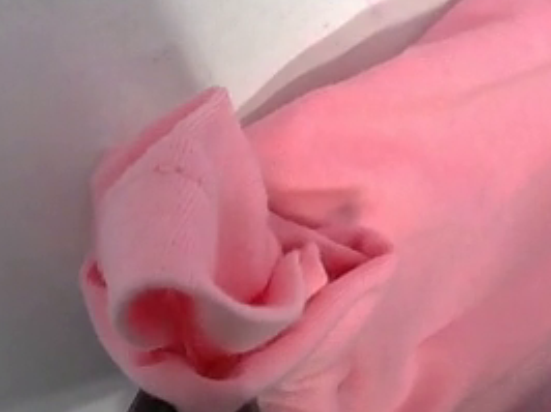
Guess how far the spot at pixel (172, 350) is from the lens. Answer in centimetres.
12.5
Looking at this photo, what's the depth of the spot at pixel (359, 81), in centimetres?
14.1
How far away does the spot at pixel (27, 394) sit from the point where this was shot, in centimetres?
13.6
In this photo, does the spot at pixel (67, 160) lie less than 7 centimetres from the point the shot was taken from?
no
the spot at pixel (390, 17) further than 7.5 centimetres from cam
yes
